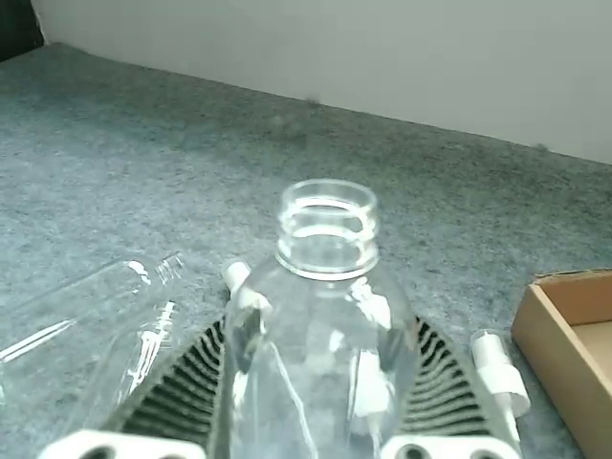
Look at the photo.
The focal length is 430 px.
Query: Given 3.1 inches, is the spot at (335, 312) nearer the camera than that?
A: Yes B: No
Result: B
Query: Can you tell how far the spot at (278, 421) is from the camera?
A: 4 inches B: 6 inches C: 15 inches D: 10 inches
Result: A
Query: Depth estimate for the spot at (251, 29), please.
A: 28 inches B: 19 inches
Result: B
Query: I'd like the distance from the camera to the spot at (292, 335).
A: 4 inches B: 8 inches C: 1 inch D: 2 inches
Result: A
